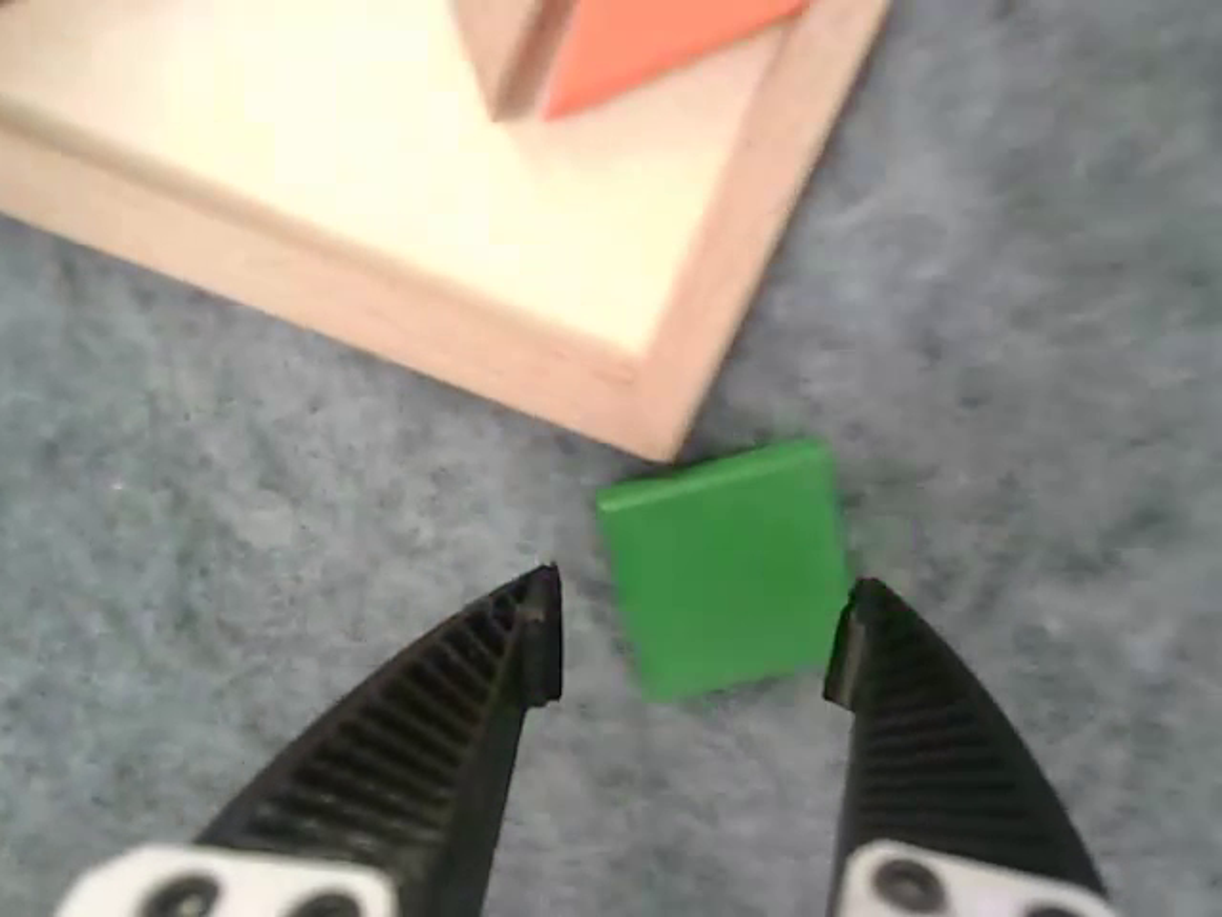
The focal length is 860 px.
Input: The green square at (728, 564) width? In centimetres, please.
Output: 3.4
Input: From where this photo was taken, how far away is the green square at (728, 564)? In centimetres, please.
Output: 12.8
